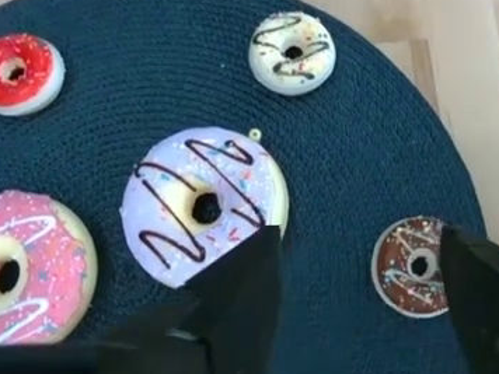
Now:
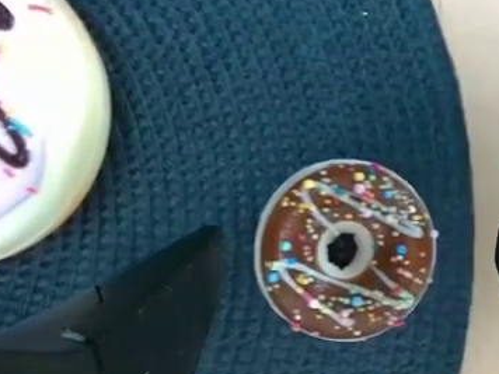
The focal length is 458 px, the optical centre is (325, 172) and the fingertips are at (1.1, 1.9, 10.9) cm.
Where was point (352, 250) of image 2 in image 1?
[424, 265]
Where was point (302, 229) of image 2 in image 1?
[398, 253]
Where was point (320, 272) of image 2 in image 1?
[410, 276]
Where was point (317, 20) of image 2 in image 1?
[388, 147]
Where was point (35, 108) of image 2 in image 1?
[266, 200]
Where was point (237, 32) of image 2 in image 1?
[346, 157]
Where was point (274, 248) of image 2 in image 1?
[385, 264]
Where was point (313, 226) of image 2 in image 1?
[404, 251]
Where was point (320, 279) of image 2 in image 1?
[411, 279]
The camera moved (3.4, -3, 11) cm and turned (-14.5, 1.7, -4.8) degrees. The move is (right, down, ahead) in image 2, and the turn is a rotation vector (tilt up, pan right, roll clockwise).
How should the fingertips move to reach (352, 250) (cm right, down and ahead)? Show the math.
Same point in image 1: (424, 265)
Lens distortion: small
With the camera's turn undone = (424, 265) rotated by (14.5, -1.7, 4.8) degrees = (405, 155)
Parallax in y = 155 - 250 = -95 px
Pixels from centre = 155 - 172 = -17 px
Depth = (focal length * move down - pixels from centre * move ahead) / parallax = (458 * (-3) - (-17) * 11) / (-95) = (-1374 - (-187)) / (-95) = -1187 / (-95) = 12.5 cm
Right of the camera = (x - centre x) * depth / focal length = (352 - 325) * 12.5 / 458 = 0.7 cm
Down from the camera = (y - centre y) * depth / focal length = (250 - 172) * 12.5 / 458 = 2.1 cm
From the fingertips = (right, down, depth) - fingertips = (0.7, 2.1, 12.5) - (1.1, 1.9, 10.9) = (-0.4, 0.2, 1.6) cm
Between the fingers? maybe
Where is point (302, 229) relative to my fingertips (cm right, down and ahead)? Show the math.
Same point in image 1: (398, 253)
Lens distortion: small
With the camera's turn undone = (398, 253) rotated by (14.5, -1.7, 4.8) degrees = (381, 141)
Parallax in y = 141 - 229 = -88 px
Pixels from centre = 141 - 172 = -31 px
Depth = (focal length * move down - pixels from centre * move ahead) / parallax = (458 * (-3) - (-31) * 11) / (-88) = (-1374 - (-341)) / (-88) = -1033 / (-88) = 11.7 cm
Right of the camera = (x - centre x) * depth / focal length = (302 - 325) * 11.7 / 458 = -0.6 cm
Down from the camera = (y - centre y) * depth / focal length = (229 - 172) * 11.7 / 458 = 1.5 cm
From the fingertips = (right, down, depth) - fingertips = (-0.6, 1.5, 11.7) - (1.1, 1.9, 10.9) = (-1.7, -0.4, 0.8) cm
Between the fingers? maybe
